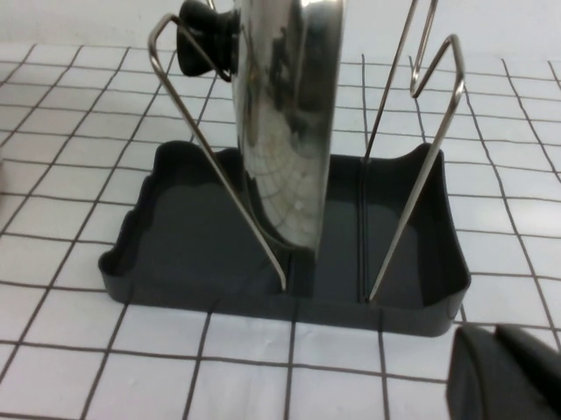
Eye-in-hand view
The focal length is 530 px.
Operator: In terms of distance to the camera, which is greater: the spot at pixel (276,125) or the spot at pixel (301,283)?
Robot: the spot at pixel (301,283)
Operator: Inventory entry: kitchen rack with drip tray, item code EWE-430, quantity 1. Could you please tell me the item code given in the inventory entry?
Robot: The code is EWE-430.
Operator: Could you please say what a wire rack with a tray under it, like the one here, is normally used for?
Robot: It is normally used for holding kitchen items such as lids or dishes upright and catching any drips.
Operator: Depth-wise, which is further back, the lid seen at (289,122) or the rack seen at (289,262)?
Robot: the rack
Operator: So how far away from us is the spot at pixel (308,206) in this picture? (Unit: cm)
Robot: 22.2 cm
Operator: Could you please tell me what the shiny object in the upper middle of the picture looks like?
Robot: It looks like a shiny metal pot lid with a black knob, standing on its edge.
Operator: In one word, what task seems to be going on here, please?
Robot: Racking
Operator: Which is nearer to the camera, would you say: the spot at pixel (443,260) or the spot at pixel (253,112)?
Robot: the spot at pixel (253,112)
